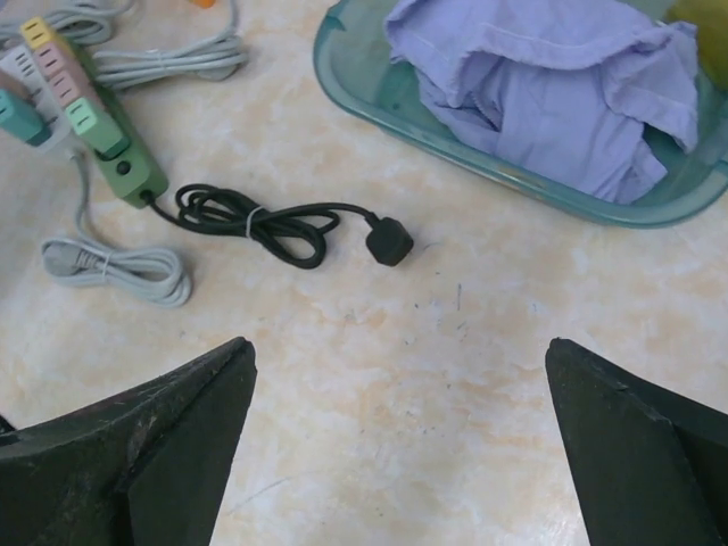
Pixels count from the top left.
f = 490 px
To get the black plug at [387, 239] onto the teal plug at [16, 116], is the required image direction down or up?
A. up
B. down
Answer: A.
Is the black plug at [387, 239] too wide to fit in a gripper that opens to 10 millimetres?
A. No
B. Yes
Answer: B.
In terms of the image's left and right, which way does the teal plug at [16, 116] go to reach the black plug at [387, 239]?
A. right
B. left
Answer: A.
